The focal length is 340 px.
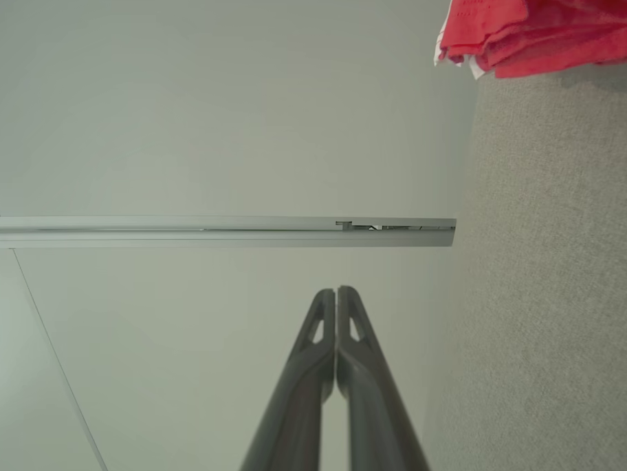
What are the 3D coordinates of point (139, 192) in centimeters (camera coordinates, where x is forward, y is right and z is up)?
(69.7, -34.3, 8.4)

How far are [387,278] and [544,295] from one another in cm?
56.4

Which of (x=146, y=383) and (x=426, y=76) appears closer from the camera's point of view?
(x=426, y=76)

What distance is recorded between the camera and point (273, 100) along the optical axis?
2.236 ft

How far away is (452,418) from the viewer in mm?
395

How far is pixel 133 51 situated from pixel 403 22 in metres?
0.476

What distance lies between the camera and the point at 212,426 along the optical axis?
2.990ft

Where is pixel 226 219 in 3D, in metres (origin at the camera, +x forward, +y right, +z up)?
(0.729, -0.183, 0.033)

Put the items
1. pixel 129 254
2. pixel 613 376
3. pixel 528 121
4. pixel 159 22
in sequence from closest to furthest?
pixel 613 376
pixel 528 121
pixel 159 22
pixel 129 254

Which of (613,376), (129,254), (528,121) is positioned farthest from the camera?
(129,254)

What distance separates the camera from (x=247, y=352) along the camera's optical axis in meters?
0.844

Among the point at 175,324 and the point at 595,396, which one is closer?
the point at 595,396

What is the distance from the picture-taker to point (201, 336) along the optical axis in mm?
826

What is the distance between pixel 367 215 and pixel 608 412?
0.599 m

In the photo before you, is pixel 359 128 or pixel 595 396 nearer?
pixel 595 396

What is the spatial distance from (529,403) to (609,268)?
0.120m

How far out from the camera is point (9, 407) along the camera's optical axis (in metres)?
0.866

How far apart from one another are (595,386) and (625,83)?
0.504 ft

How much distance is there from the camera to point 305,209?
0.742 m

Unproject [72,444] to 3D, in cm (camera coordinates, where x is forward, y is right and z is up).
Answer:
(90.0, -66.8, -57.6)

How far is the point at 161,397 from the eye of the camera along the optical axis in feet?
2.897

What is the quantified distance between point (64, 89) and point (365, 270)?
683mm

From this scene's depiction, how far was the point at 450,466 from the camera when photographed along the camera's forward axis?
1.285ft
